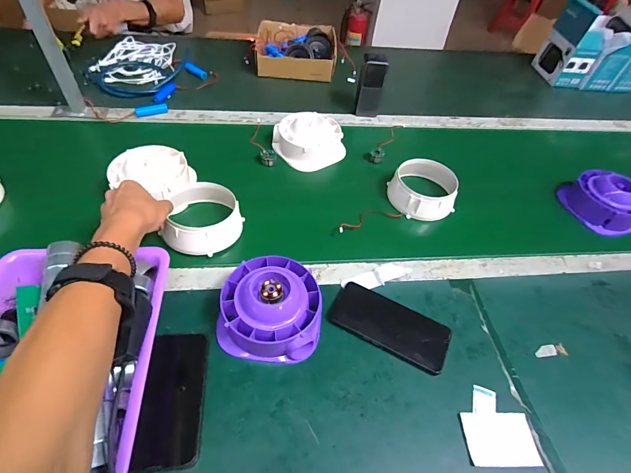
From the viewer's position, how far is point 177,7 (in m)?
1.086

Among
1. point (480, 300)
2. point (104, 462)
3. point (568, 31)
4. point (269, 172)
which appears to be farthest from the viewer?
point (568, 31)

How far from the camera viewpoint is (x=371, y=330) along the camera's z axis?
0.491 metres

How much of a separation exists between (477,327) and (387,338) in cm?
13.5

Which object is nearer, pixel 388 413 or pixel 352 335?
pixel 388 413

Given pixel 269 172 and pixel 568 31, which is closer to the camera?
pixel 269 172

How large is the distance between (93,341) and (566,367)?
56.3cm

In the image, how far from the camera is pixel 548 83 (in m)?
1.089

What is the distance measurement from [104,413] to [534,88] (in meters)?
1.336

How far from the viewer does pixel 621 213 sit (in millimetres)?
646

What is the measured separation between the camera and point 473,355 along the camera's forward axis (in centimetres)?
47.5

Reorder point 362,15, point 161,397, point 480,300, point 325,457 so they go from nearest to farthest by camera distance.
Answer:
1. point 325,457
2. point 161,397
3. point 480,300
4. point 362,15

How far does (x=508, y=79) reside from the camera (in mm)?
1102

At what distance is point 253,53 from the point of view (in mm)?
896

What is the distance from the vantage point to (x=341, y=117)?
0.842 metres

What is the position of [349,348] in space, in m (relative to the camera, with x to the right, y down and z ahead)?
(0.045, 0.151, 0.470)

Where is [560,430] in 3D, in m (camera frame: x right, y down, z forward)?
(0.294, 0.233, 0.421)

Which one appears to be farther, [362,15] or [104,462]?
[362,15]

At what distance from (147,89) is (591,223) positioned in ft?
3.280

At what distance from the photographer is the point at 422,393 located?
435 mm

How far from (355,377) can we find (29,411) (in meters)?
0.328

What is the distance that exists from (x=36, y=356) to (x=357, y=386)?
1.078ft

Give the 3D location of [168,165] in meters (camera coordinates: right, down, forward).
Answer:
(-0.255, -0.123, 0.607)
